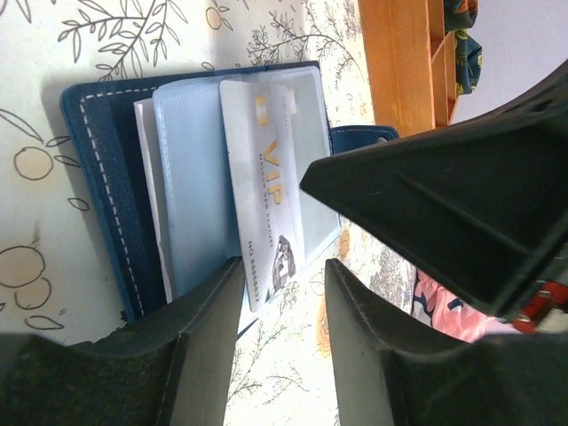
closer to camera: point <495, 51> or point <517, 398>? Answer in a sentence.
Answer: Point <517, 398> is nearer the lens.
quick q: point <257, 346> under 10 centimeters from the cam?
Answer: No
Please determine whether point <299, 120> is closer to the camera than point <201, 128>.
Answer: No
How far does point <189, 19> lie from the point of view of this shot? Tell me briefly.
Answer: Roughly 13.3 centimeters.
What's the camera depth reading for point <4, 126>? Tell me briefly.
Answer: Around 8.5 centimeters.
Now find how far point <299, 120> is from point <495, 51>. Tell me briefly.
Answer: Around 49.7 centimeters.
